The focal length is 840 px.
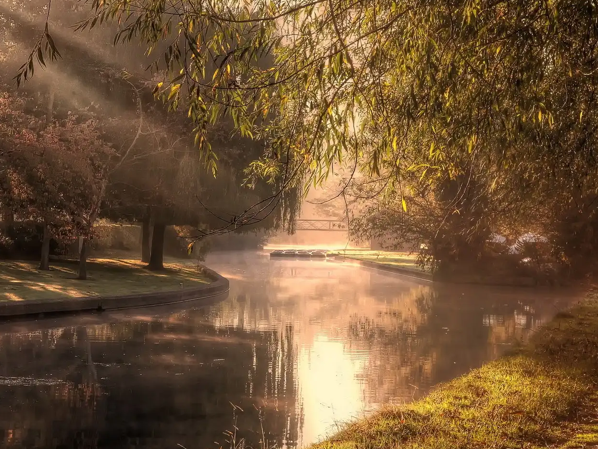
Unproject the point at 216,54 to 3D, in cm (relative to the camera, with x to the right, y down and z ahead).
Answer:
(-82, -168, 830)

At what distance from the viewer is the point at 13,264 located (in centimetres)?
3479

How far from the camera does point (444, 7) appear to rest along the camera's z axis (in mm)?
7238

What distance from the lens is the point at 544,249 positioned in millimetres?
37363

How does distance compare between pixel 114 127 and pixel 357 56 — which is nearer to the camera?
pixel 357 56

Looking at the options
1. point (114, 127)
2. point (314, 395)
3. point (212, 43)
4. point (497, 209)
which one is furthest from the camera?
point (114, 127)

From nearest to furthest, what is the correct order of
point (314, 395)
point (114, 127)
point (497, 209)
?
point (314, 395) → point (497, 209) → point (114, 127)

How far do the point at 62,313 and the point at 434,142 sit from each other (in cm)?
1778

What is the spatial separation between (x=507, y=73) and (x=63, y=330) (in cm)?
1423

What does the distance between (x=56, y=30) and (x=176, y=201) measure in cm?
884

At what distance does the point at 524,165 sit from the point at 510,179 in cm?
172

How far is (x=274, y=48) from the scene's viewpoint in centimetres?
752

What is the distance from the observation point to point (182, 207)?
3763 centimetres

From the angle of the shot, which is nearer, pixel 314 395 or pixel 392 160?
pixel 392 160

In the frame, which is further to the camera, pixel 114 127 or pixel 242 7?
pixel 114 127

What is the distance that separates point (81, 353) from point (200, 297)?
14644mm

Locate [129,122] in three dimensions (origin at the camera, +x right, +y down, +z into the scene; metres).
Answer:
(-6.93, -4.17, 34.46)

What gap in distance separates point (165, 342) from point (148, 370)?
3475mm

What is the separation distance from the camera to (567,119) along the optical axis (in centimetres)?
940

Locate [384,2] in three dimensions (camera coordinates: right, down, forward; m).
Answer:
(0.77, -1.99, 7.54)

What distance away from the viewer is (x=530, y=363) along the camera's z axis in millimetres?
13517

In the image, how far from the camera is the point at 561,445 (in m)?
8.31

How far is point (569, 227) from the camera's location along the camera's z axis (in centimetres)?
2998
